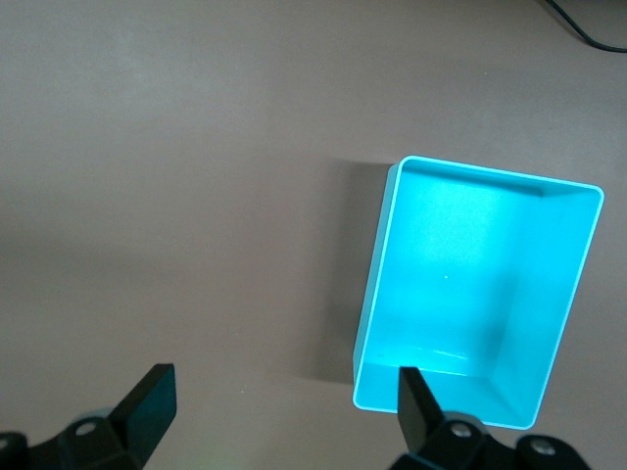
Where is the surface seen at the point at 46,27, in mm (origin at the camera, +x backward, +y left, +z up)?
(-482, 345, 268)

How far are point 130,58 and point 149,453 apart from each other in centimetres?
51.0

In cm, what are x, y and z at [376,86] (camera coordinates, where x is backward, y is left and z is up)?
(-50.0, -8.1, 19.9)

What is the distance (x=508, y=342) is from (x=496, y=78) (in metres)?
0.373

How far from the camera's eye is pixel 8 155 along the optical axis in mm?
513

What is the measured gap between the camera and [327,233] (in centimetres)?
54.0

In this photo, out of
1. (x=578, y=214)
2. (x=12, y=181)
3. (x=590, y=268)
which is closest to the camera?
(x=578, y=214)

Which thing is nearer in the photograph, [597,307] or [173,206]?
[173,206]

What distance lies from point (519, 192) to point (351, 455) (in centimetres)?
48.6

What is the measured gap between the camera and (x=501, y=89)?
503 millimetres

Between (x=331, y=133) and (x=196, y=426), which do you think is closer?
(x=331, y=133)

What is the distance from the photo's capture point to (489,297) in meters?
0.559

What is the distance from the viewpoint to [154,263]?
54.6 cm

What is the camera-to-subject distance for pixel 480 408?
1.682 ft

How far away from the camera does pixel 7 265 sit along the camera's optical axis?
544 mm

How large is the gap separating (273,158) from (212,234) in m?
0.139

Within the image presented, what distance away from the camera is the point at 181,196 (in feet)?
1.729
